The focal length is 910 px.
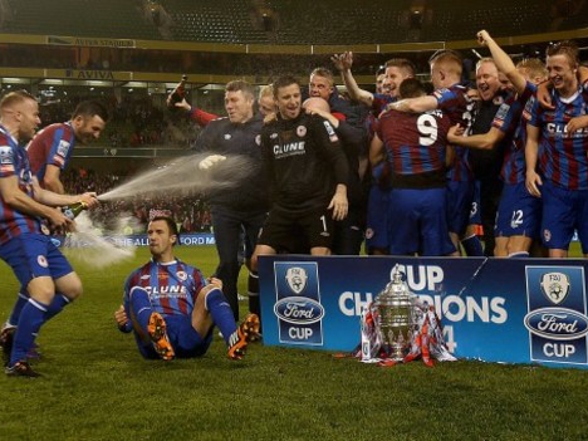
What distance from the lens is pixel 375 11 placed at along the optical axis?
4519 centimetres

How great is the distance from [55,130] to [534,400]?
153 inches

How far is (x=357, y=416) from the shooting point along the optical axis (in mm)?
4279

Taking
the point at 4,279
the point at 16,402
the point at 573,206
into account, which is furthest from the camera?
the point at 4,279

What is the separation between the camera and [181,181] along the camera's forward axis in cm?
855

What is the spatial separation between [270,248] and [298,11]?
3765cm

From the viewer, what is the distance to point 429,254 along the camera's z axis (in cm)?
666

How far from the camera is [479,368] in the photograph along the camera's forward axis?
561 cm

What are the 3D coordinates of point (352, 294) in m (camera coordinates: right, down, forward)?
(0.42, 0.53, 6.48)

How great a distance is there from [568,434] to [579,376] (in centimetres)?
151

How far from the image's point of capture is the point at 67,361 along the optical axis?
21.2ft

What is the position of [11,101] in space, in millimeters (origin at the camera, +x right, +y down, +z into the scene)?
(-1837, -778, 5953)

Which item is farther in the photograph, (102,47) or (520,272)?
(102,47)

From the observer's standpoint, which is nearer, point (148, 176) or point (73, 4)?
point (148, 176)

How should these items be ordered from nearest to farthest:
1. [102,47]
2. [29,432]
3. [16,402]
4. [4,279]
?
[29,432], [16,402], [4,279], [102,47]

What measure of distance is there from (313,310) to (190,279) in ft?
3.29

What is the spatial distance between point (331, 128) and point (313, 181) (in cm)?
43

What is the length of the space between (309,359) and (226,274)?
6.23 ft

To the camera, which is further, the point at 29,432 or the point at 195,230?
the point at 195,230

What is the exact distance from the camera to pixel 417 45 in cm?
4283

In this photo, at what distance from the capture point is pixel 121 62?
4490 centimetres

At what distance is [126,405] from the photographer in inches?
185

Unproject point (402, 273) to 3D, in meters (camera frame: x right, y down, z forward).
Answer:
(0.75, 0.36, 6.23)
